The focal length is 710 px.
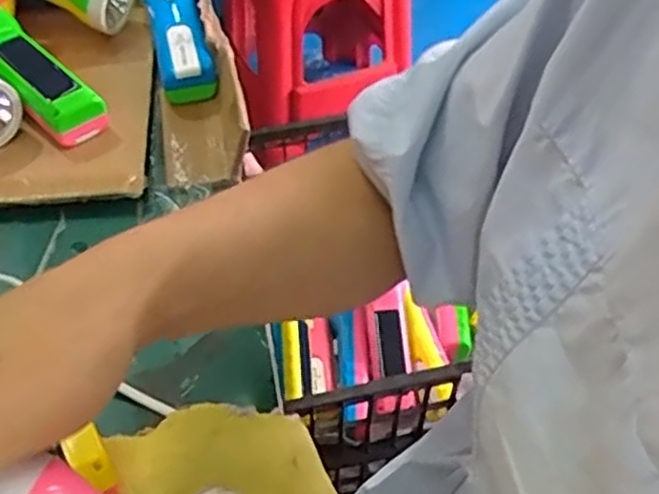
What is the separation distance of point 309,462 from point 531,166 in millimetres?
192

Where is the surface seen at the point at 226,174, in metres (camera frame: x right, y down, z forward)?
(-0.073, -0.051, 0.496)

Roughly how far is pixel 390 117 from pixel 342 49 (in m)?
1.614

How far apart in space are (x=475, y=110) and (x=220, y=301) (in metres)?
0.129

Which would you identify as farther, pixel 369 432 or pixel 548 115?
pixel 369 432

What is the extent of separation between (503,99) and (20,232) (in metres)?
0.331

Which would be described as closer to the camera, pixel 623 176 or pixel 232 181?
pixel 623 176

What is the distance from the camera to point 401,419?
2.351ft

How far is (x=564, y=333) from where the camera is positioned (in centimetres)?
24.1

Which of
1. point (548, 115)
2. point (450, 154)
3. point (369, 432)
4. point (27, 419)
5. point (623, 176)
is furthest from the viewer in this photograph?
point (369, 432)

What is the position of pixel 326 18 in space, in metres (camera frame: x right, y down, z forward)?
(-0.011, -0.582, 1.826)

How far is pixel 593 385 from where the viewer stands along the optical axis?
21.8 cm

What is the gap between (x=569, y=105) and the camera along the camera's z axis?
9.79 inches

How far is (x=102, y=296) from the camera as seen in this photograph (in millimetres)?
216

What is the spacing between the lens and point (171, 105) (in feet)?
1.793

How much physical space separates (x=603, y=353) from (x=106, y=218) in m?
0.349

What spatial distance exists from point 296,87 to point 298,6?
0.182 metres

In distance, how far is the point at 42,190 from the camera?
1.570 ft

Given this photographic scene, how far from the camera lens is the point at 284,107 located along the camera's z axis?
4.998 feet

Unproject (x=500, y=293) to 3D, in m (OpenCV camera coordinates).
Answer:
(0.064, 0.018, 0.273)

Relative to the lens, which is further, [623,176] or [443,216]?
[443,216]

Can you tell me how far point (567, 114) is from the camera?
25.0cm

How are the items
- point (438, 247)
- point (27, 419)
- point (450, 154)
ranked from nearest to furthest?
1. point (27, 419)
2. point (450, 154)
3. point (438, 247)
